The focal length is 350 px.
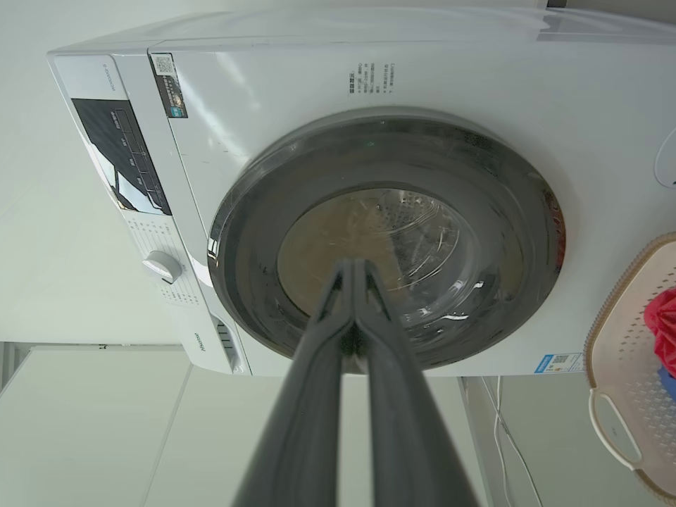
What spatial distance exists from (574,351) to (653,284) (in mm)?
257

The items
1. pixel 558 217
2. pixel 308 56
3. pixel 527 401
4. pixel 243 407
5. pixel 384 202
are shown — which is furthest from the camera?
pixel 243 407

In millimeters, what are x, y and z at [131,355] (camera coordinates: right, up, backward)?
(-878, -434, -1492)

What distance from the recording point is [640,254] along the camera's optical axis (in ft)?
1.390

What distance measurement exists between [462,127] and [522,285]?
0.270 meters

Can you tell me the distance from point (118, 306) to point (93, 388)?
12.80 inches

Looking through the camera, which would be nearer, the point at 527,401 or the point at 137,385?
the point at 527,401

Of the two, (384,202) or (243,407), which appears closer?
(384,202)

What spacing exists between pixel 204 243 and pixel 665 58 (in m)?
0.597

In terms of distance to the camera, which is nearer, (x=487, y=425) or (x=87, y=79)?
(x=87, y=79)

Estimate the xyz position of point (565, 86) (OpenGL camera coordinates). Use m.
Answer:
(0.244, 0.179, -0.357)

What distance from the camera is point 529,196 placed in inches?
15.49

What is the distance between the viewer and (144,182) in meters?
0.456

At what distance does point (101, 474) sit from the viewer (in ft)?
3.614

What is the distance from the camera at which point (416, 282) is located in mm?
592

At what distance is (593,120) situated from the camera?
37.8 centimetres

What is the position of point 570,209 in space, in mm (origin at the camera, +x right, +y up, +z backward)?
(312, 59, -453)

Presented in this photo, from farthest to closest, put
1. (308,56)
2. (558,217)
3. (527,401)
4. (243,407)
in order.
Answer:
(243,407)
(527,401)
(558,217)
(308,56)

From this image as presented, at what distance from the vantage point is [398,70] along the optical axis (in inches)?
13.80

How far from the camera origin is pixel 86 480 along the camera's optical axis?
108.6 cm

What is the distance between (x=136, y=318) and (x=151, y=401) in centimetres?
38.4

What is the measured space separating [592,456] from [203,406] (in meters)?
1.178

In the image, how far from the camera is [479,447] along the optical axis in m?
1.277
